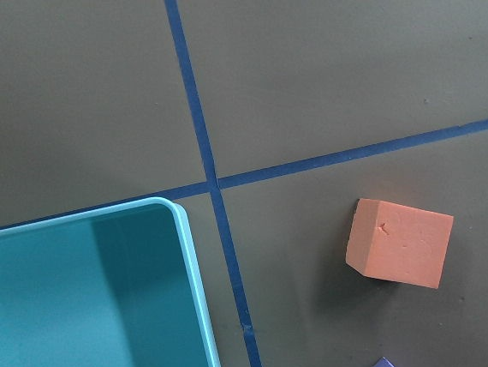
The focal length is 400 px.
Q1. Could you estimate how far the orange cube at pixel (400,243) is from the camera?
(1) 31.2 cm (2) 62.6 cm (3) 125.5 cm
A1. 1

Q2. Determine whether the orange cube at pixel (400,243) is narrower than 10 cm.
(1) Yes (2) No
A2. 1

